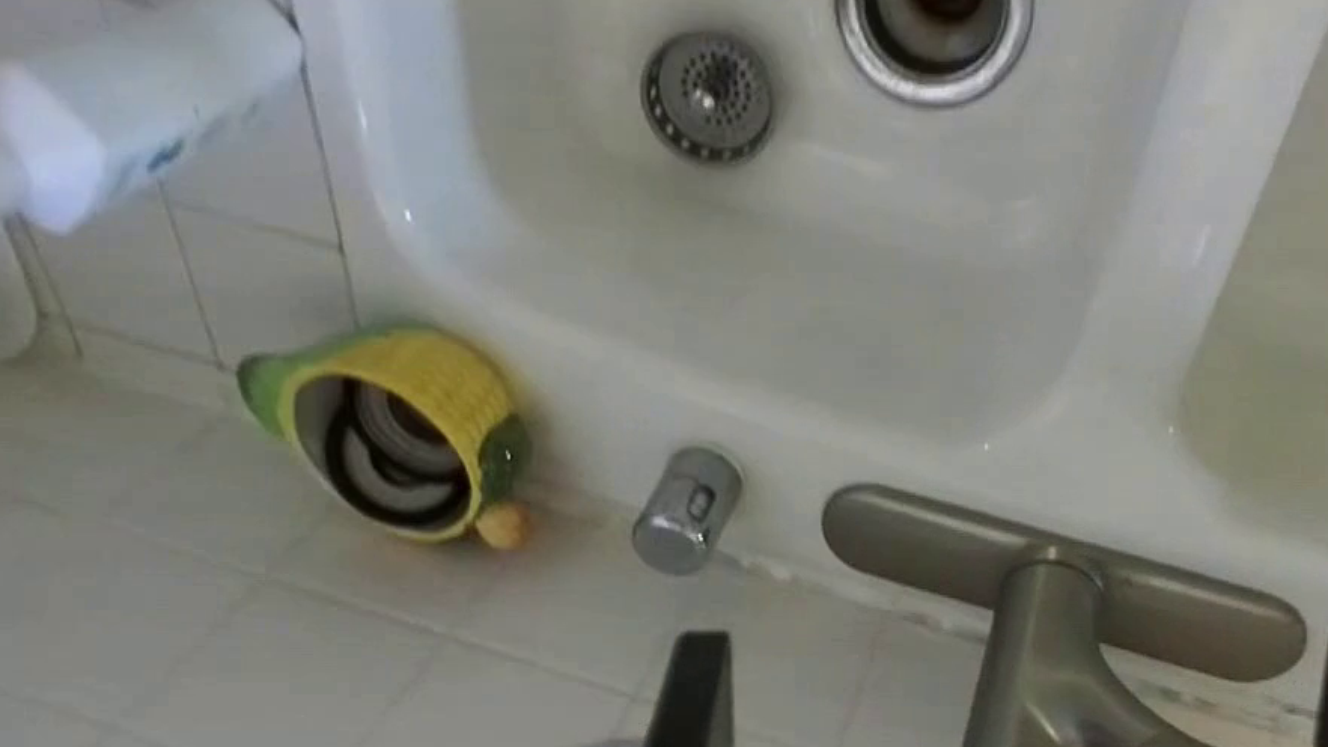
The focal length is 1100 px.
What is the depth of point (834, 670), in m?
0.599
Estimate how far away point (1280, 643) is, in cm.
56.3
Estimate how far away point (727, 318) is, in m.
0.566
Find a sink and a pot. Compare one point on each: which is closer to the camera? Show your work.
Sink: pixel (1218, 240), depth: about 42.1 cm
Pot: pixel (443, 378), depth: about 56.2 cm
Depths: 42.1 < 56.2
Answer: sink
